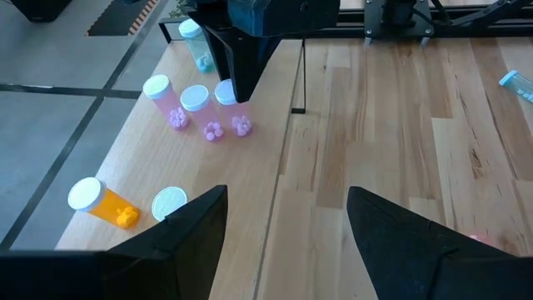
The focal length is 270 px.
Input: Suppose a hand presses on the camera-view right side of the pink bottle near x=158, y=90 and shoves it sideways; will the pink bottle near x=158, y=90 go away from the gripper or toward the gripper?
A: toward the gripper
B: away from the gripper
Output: B
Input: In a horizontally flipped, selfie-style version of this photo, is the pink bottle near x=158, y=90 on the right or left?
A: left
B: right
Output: B
